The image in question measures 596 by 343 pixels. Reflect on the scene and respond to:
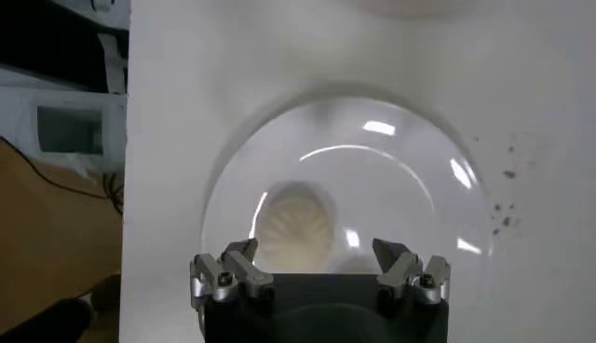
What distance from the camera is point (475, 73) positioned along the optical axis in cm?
36.9

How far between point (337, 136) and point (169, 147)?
0.187 metres

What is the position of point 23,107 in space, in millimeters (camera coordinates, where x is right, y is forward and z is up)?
(-769, 849, 187)

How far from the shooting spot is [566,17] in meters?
0.377

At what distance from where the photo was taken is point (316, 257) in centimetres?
35.4

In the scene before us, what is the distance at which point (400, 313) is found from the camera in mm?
140

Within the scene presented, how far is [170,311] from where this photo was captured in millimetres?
345

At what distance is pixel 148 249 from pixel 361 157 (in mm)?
261

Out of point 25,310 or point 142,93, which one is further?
point 25,310

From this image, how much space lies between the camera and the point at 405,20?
0.362m

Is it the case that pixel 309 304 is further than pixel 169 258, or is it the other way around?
pixel 169 258

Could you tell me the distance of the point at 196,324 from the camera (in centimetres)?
34.7

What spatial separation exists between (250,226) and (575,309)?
41.6cm

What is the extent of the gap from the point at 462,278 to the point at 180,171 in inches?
13.89

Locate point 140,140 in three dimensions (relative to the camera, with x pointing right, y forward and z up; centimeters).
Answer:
(-17.9, 34.1, 3.9)

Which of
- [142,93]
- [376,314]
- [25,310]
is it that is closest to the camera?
[376,314]

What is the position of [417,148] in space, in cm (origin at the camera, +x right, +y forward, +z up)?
(13.2, 35.0, 3.0)

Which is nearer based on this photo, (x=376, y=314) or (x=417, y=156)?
(x=376, y=314)

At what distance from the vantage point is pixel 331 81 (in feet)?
1.167

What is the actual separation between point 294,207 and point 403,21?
252 millimetres

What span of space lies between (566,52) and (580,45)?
20mm

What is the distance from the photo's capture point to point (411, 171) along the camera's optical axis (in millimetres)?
357

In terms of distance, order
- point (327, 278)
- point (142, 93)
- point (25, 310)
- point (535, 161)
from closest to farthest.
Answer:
1. point (327, 278)
2. point (142, 93)
3. point (535, 161)
4. point (25, 310)
